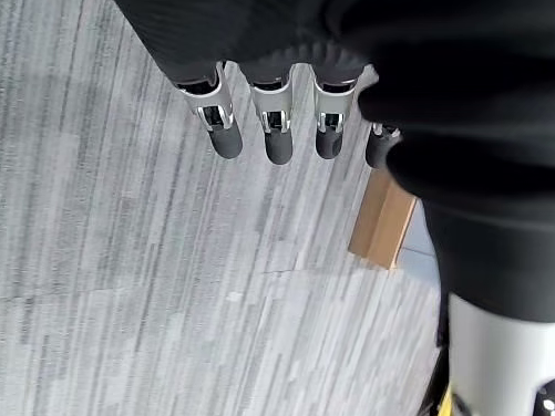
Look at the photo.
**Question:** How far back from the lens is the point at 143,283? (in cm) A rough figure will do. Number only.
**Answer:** 63

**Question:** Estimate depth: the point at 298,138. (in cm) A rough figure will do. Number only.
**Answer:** 78

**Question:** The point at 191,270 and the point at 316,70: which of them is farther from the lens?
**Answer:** point at 191,270

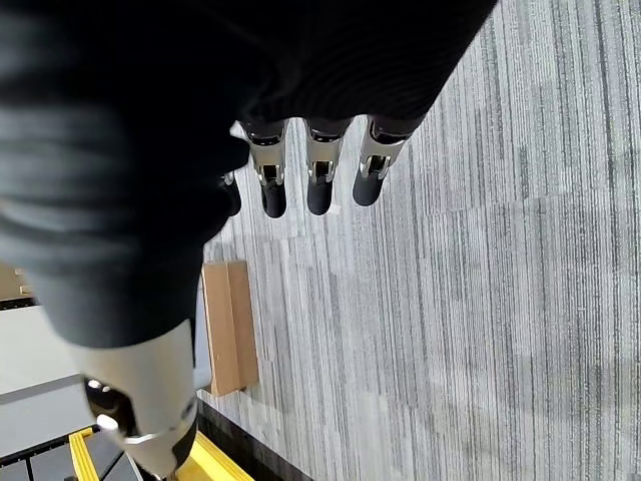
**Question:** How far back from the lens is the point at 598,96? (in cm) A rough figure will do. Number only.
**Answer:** 41

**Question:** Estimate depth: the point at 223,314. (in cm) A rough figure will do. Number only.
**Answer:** 103

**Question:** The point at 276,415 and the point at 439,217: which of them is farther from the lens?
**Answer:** point at 276,415

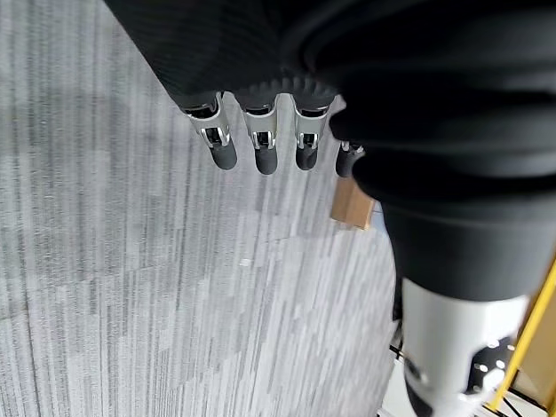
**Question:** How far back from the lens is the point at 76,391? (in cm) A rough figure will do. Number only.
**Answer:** 56

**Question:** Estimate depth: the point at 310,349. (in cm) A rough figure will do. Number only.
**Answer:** 124

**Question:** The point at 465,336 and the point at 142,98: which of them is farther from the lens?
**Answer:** point at 142,98

